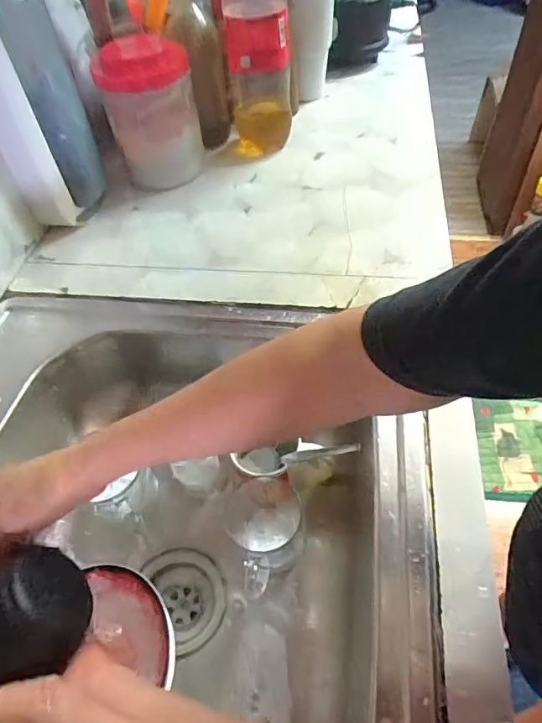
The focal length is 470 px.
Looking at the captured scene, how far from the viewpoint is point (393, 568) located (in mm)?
400

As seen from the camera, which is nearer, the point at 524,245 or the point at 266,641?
the point at 524,245

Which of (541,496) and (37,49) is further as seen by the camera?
(37,49)

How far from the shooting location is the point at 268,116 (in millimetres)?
814

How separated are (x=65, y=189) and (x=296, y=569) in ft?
2.00

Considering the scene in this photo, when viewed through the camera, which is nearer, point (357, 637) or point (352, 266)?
point (357, 637)

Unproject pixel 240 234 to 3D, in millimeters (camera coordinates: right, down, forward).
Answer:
(-46, -190, 701)

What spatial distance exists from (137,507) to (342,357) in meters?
0.39

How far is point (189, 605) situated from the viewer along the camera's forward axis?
1.813ft

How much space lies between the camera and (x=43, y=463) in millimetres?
335

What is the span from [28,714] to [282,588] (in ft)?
0.95

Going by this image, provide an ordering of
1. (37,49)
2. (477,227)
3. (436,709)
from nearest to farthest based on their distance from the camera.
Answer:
1. (436,709)
2. (37,49)
3. (477,227)

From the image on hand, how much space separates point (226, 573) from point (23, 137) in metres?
0.61

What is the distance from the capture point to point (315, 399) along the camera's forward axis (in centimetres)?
32.1

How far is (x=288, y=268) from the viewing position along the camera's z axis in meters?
0.62

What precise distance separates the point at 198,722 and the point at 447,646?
192mm

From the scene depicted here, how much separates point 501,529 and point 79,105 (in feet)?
4.06

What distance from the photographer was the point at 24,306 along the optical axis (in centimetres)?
63.1

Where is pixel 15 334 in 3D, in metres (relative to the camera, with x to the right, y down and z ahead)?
(-0.337, -0.036, 0.618)

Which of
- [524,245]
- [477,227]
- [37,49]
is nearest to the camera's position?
[524,245]

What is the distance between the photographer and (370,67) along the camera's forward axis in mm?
1018

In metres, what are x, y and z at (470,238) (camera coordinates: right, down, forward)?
(0.797, -0.492, 1.872)

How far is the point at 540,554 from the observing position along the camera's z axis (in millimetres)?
371
